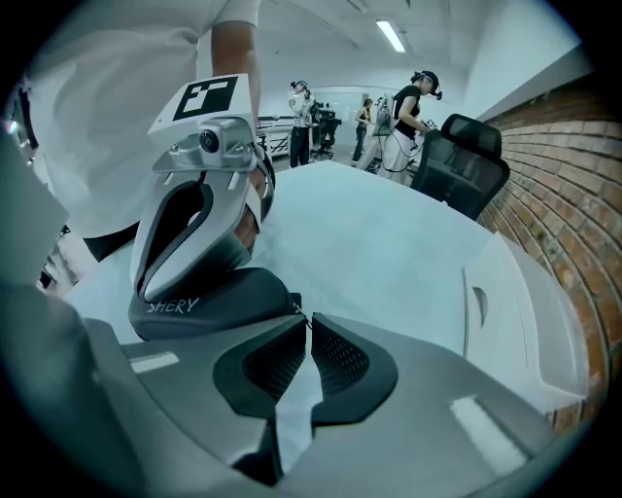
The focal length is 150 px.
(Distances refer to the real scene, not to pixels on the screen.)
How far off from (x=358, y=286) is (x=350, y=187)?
289 mm

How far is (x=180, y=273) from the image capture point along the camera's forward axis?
7.0 cm

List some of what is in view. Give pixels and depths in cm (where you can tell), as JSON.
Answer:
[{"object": "white box", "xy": [515, 312]}, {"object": "case", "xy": [209, 304], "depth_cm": 8.3}]

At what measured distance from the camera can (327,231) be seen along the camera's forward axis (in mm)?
233

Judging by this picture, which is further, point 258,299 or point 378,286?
point 378,286

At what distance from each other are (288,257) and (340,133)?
4530 millimetres

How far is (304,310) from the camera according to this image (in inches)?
5.69

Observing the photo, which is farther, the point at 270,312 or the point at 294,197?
the point at 294,197

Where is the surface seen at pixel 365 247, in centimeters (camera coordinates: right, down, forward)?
(8.0, 0.4, 21.2)

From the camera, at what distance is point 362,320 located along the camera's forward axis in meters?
0.138

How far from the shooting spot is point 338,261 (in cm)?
19.2

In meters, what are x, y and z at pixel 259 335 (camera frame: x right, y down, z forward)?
(-0.030, 0.051, 0.073)

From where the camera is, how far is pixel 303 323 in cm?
9.8

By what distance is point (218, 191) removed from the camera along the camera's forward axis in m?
0.095

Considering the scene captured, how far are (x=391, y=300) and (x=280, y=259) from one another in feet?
0.479

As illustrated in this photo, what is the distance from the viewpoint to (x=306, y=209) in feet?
0.906

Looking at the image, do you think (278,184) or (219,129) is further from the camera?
(278,184)

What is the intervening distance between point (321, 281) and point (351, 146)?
172.24 inches
